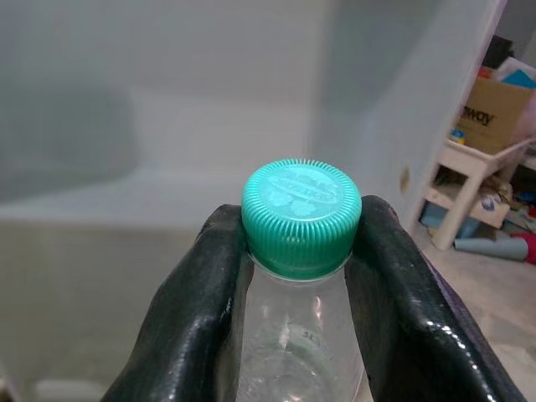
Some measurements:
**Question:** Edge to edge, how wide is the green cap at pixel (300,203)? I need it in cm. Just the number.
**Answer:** 2.8

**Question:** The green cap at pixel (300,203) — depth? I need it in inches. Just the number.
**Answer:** 3.2

